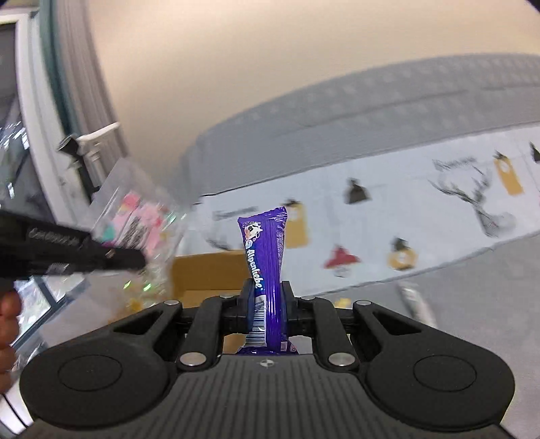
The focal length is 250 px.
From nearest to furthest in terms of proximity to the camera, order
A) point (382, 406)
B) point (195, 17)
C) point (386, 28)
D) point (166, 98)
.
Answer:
1. point (382, 406)
2. point (386, 28)
3. point (195, 17)
4. point (166, 98)

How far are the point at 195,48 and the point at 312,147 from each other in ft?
2.207

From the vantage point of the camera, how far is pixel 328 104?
64.5cm

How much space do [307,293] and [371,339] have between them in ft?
1.592

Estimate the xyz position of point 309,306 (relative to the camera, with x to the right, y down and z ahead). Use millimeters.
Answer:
(16, 31, 96)

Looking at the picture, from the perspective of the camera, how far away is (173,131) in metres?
1.005

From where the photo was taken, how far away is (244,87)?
2.706ft

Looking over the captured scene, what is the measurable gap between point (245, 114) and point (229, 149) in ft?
0.424

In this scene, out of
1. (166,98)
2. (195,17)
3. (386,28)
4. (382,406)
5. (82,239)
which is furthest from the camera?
(166,98)

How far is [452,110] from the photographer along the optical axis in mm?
505

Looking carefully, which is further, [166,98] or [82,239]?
[166,98]

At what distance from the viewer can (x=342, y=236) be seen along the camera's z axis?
566 mm

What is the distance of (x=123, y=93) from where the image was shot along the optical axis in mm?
980

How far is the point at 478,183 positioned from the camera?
0.463 meters

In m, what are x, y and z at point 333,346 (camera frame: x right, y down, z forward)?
(0.018, 0.033, 0.063)

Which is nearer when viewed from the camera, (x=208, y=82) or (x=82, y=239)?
(x=82, y=239)

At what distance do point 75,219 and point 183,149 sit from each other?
664 millimetres

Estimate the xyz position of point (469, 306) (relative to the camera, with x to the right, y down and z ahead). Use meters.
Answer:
(0.336, 0.132, 0.310)

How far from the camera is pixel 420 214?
0.504 m

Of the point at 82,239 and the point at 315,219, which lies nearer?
the point at 82,239

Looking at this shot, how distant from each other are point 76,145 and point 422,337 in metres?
1.055

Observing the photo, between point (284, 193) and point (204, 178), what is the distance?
11.24 inches

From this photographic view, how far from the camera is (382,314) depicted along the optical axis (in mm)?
81
